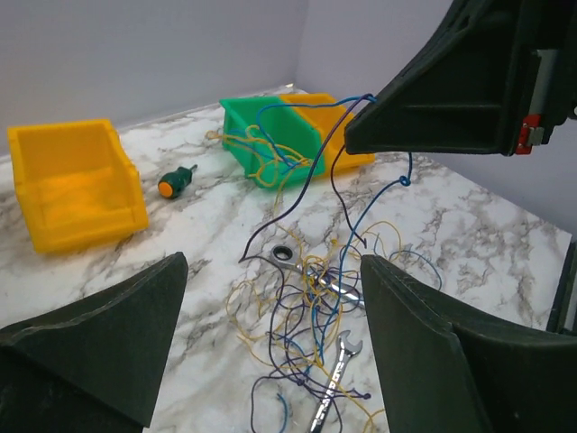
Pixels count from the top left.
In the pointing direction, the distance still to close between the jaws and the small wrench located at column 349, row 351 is 58 millimeters.
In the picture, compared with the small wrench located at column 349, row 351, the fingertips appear higher.
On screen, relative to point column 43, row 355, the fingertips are higher.
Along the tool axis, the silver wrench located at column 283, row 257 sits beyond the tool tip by 186 millimeters.
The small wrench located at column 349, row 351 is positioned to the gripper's right.
